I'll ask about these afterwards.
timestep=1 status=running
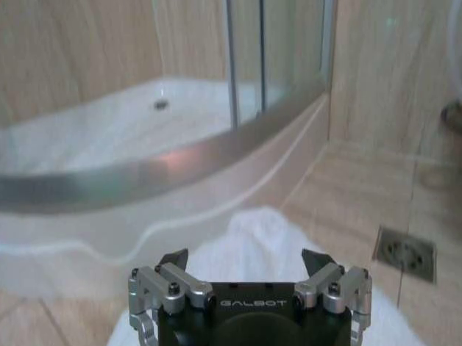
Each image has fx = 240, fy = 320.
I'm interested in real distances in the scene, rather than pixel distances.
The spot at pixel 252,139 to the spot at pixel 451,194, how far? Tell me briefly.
That's roughly 518 millimeters.

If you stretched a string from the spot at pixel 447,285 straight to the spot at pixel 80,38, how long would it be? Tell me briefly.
Looks like 1282 millimeters.

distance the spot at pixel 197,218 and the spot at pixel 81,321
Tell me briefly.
266 millimeters or so.

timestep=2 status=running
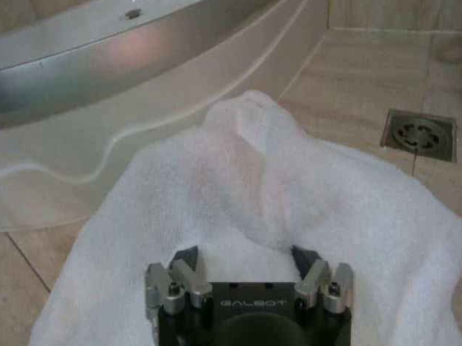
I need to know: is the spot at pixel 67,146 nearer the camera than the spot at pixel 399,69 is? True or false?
true

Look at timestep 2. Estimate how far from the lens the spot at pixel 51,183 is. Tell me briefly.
The depth is 399 millimeters.

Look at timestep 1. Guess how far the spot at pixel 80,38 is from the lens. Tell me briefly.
It's about 985 millimeters away.

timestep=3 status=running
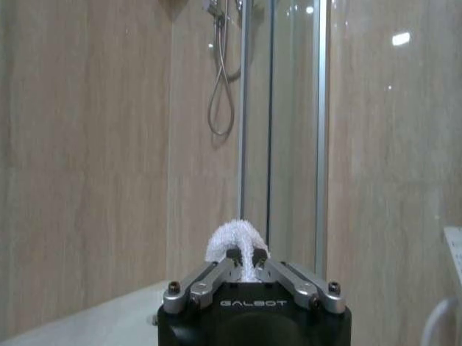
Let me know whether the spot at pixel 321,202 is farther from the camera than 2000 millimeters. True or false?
false

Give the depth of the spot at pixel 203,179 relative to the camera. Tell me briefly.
It's 1232 millimeters away.

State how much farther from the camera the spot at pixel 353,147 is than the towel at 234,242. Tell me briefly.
by 632 millimeters

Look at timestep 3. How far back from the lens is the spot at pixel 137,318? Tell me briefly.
Looks like 1074 millimeters.

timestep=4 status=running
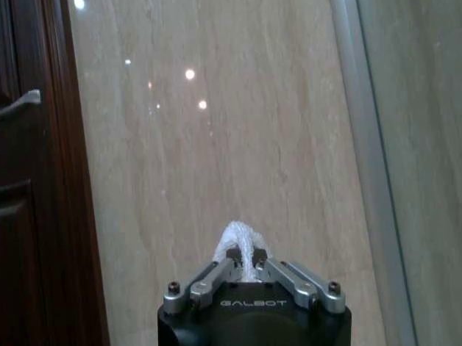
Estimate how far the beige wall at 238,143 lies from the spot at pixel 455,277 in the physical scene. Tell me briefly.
I get 447 millimeters.

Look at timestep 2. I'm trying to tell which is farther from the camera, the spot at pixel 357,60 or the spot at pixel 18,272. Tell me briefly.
The spot at pixel 357,60 is the farther one.

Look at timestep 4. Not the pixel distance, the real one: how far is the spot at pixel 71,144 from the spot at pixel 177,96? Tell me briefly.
It comes to 204 millimeters.

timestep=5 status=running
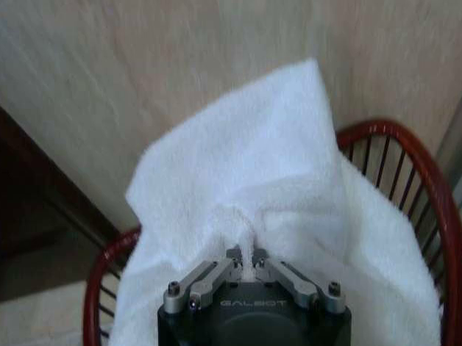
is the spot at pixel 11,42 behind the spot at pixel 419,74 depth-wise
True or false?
false

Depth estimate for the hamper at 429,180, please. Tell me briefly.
Close to 224 millimeters.

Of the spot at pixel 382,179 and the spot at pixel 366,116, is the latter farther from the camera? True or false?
false

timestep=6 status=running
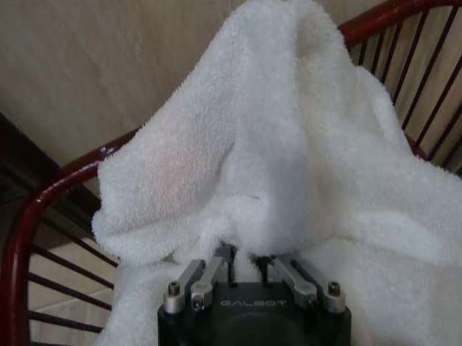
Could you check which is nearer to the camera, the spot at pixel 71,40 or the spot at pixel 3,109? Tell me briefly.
The spot at pixel 71,40.

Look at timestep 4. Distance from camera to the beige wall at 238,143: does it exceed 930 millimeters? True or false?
false

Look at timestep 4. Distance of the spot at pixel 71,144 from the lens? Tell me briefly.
Maybe 440 millimeters.

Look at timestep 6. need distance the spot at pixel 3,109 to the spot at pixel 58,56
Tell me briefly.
About 86 millimeters apart.

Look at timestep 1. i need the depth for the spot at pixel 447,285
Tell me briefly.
The camera is 421 millimeters from the spot at pixel 447,285.

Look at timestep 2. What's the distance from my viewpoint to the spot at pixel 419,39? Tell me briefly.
605 millimeters or so.

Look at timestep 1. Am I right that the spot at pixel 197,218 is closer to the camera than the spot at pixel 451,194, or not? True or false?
true

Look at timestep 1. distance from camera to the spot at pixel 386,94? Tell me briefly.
Roughly 735 millimeters.

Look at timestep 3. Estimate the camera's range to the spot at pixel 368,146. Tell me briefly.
About 812 millimeters from the camera.

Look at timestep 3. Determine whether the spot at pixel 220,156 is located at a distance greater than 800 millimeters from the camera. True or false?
true

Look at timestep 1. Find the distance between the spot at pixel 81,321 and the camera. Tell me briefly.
About 459 millimeters from the camera.

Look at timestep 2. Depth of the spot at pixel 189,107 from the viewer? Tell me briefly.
Depth: 420 millimeters.

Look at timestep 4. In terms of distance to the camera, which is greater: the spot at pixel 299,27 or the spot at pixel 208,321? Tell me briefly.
The spot at pixel 299,27 is the farther one.

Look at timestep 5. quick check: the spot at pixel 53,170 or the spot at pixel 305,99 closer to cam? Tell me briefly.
The closer one is the spot at pixel 305,99.

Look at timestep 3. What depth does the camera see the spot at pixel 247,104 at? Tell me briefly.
Looks like 574 millimeters.

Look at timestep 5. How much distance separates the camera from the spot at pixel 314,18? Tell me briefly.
I'd estimate 207 millimeters.

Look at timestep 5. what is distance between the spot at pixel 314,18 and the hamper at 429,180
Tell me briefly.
It's about 159 millimeters.

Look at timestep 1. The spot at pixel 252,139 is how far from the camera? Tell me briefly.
544 millimeters from the camera.

